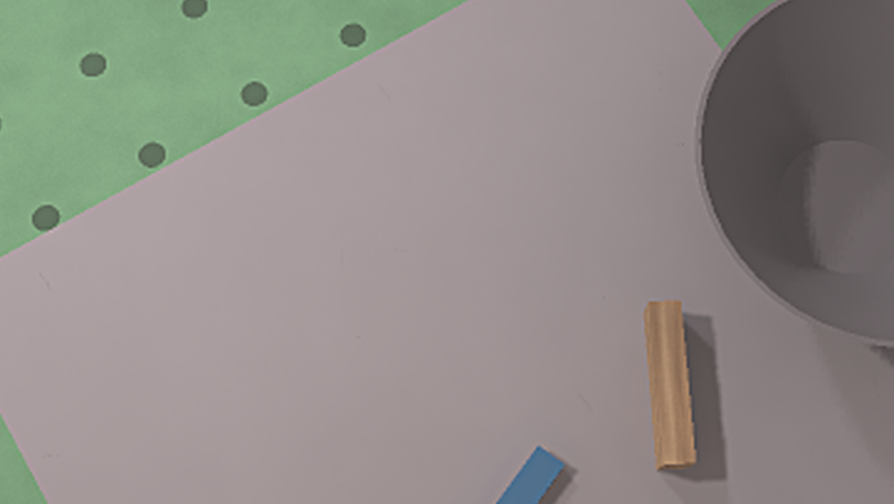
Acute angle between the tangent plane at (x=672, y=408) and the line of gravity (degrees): 89
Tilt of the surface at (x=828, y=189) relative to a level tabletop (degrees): 0
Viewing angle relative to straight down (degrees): 17
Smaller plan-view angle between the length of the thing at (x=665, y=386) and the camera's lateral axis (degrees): 88
